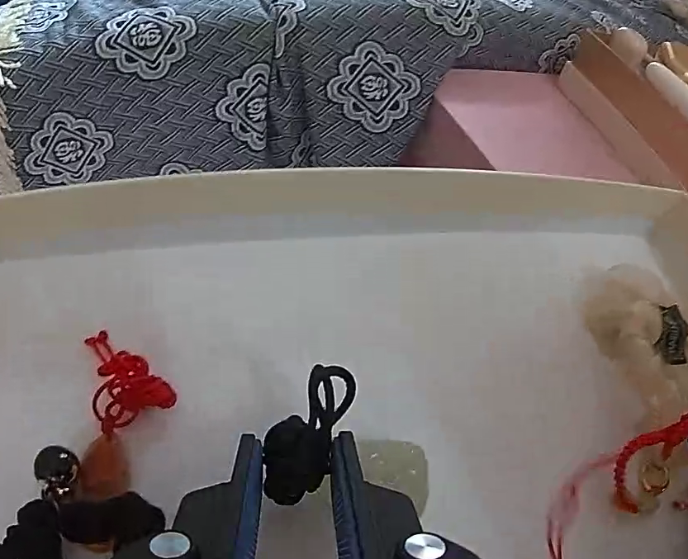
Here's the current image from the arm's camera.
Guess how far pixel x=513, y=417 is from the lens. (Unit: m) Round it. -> Around 0.16 meters
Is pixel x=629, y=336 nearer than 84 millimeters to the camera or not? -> No
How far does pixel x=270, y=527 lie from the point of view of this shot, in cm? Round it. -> Around 13 centimeters
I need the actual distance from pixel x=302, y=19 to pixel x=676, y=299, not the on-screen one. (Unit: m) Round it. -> Around 0.35 meters
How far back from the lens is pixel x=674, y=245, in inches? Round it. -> Around 9 inches
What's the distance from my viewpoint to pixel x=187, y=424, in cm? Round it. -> Around 14 centimeters
